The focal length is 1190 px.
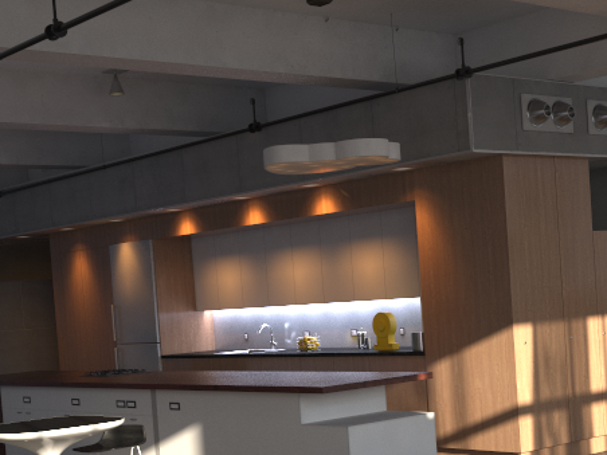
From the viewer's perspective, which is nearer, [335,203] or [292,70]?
[292,70]

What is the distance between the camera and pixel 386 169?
425 inches

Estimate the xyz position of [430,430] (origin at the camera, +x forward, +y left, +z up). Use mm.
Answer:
(9064, -981, -1564)

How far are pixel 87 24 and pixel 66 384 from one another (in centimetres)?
406

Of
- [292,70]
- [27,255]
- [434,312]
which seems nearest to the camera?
[292,70]

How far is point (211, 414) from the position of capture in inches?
388

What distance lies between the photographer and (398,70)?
10800 mm

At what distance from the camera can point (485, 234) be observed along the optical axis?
10278mm

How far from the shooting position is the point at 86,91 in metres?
12.1

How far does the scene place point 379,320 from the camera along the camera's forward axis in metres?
11.8

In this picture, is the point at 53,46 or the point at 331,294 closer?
the point at 53,46

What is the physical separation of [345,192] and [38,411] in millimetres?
3888

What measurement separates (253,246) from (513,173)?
4325mm

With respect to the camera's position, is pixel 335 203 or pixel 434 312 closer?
pixel 434 312

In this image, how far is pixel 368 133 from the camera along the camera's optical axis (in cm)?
1070

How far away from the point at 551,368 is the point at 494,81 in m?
2.53

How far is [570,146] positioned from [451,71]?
4.57ft

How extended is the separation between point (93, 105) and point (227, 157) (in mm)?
1424

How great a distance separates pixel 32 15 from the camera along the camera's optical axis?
8.56 metres

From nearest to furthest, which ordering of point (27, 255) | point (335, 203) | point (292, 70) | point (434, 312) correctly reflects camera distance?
point (292, 70), point (434, 312), point (335, 203), point (27, 255)

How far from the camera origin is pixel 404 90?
10.2 meters

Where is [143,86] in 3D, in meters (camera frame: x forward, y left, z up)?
(12.54, 1.65, 1.44)

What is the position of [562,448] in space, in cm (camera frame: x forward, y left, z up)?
(1042, -231, -197)
